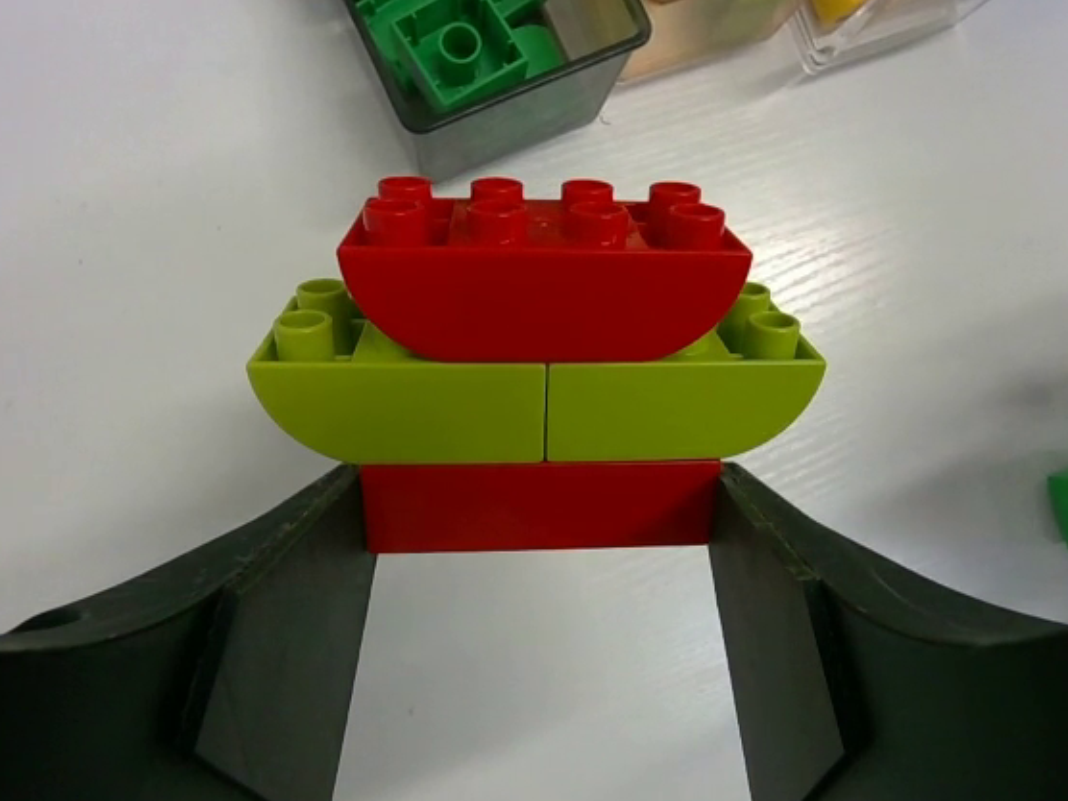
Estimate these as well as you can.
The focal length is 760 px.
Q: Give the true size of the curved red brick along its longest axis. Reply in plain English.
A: Approximately 6.1 cm.
